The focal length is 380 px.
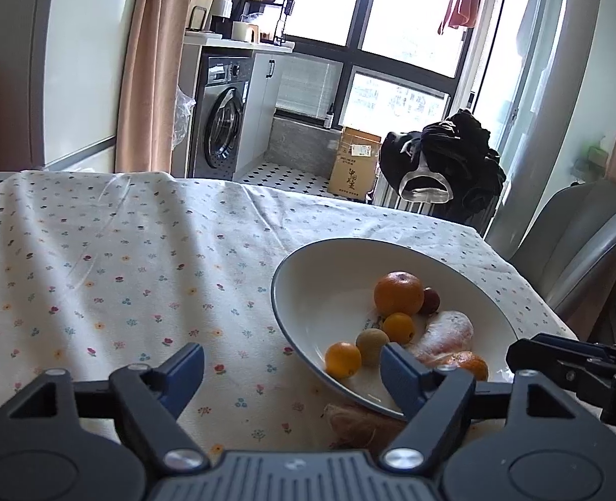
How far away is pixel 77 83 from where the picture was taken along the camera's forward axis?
2.594 feet

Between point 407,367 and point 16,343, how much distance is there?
248 mm

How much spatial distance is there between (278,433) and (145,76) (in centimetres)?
115.3

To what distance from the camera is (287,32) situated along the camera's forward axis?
8.310 ft

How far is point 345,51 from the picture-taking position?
2.504 m

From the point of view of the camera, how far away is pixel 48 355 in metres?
0.195

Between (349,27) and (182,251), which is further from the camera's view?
(349,27)

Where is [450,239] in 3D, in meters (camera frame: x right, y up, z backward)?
(0.207, 0.016, -0.518)

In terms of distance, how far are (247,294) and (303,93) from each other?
2736 mm

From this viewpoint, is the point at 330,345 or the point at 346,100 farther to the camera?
the point at 346,100

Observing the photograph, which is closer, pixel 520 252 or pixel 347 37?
pixel 520 252

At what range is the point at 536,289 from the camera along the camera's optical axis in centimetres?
111.3

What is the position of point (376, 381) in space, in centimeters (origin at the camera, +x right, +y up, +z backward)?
(4.8, -9.1, -24.8)

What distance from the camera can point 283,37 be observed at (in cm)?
253.1

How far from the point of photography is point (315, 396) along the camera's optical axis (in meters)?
0.236

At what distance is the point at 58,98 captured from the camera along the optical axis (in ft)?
2.431

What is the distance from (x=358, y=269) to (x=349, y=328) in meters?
0.067
